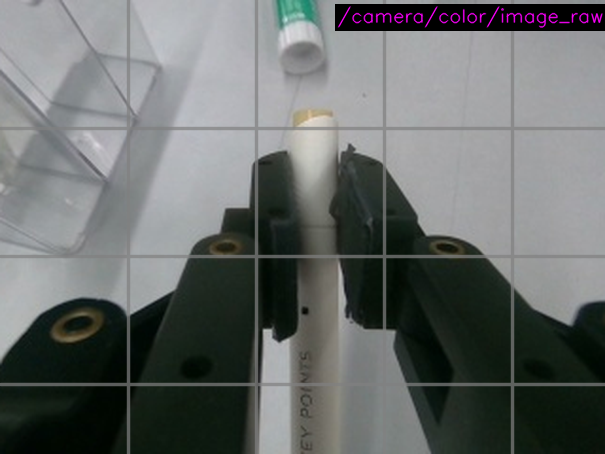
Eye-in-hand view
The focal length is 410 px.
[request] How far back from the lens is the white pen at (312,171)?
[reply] 4 in
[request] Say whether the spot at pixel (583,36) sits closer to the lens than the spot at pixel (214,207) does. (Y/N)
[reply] N
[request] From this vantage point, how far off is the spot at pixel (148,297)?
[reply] 7 in
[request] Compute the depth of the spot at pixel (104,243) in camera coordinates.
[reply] 8 in
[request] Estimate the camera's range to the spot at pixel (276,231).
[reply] 3 in
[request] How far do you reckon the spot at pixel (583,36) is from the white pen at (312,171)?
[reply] 9 in
